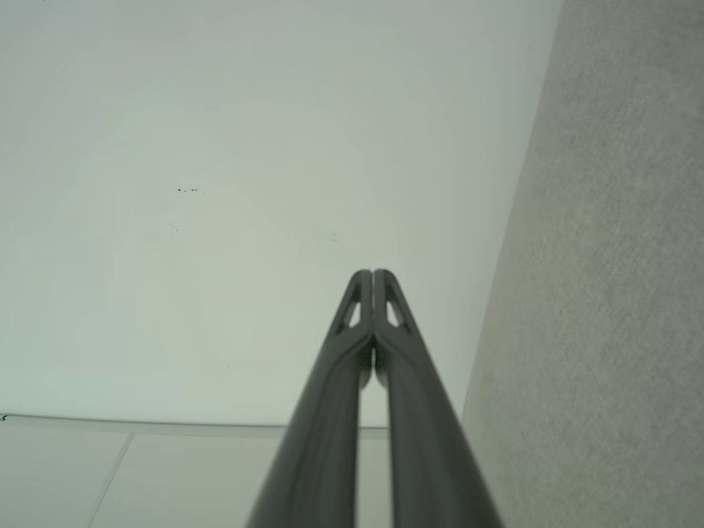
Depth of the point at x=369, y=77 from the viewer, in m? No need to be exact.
I'd estimate 0.51m.
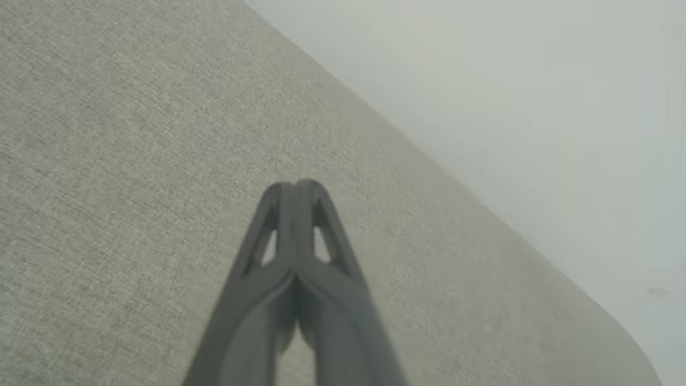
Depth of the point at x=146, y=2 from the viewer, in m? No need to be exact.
I'd estimate 0.32m.
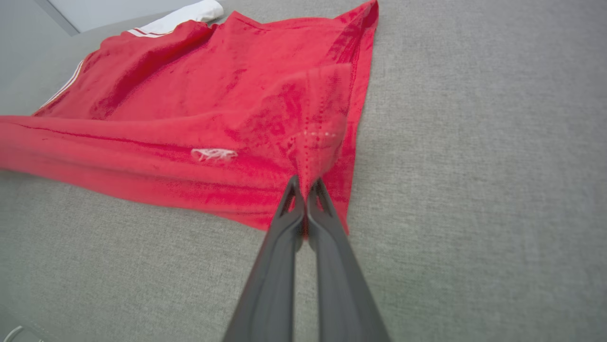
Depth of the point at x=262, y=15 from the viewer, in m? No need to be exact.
I'd estimate 0.31m.
